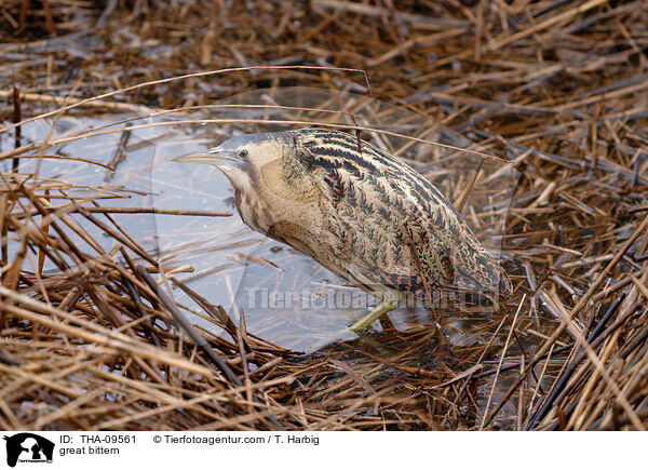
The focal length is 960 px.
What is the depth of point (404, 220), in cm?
141.4
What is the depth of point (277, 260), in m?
1.48
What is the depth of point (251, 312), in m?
1.42
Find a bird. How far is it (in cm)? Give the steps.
Location: (356, 215)
Opposite edges: (181, 157), (509, 293)
Size in pixels = √((509 - 181)² + (293 - 157)²) = 355 px
True size ≈ 52.0 cm
Distance from the camera = focal length × true size / size in pixels = 960 × 52.0 / 355 = 140.6 cm
